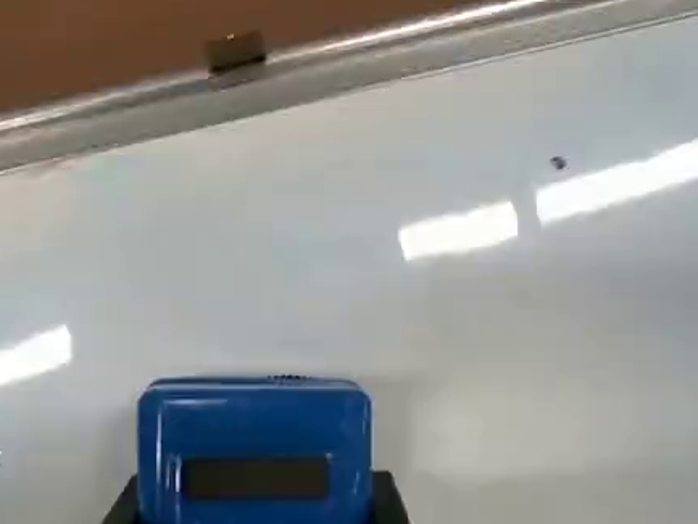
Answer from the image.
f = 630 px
Question: Please estimate how far the whiteboard located at (558,305) lies from pixel (137,179). A rough figure will do. Tell me briefly.
Answer: approx 5 inches

Question: Please estimate how far pixel (321,116) lies from the eraser located at (250,507). A rough figure will do. Tell me briefly.
Answer: approx 4 inches

Question: Please estimate how far pixel (41,358) lies from pixel (387,489). A rough figure will do. Tell me briefly.
Answer: approx 4 inches

Question: Please estimate how far pixel (424,89) lies from pixel (498,139). A rough figure will do. Tell me briefly.
Answer: approx 1 inch

Question: How far is pixel (41,358) from where the picture was taken? A rough figure will do. Tell me briefly.
Answer: Pixel (41,358) sits about 6 inches away.

